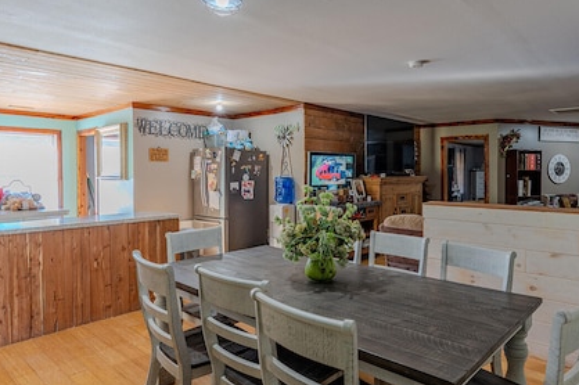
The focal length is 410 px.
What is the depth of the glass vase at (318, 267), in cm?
209.2
